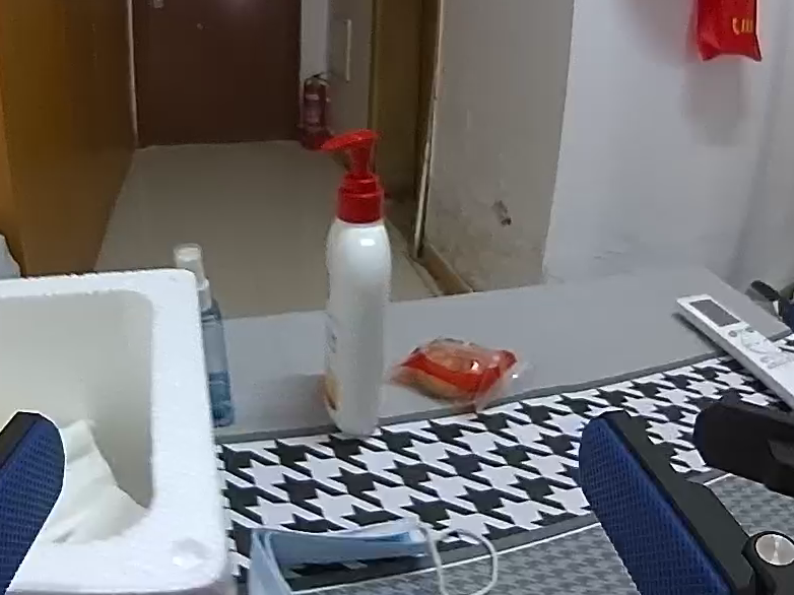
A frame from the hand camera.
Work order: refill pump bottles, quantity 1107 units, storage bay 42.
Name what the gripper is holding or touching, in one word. Nothing
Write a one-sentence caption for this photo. A white bottle with a red pump stands on a table beside a wrapped snack, a foam box and a face mask.
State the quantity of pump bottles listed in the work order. 1107 units
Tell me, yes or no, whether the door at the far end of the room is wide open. No, it's shut.
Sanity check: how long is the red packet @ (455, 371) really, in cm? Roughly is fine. ~8 cm
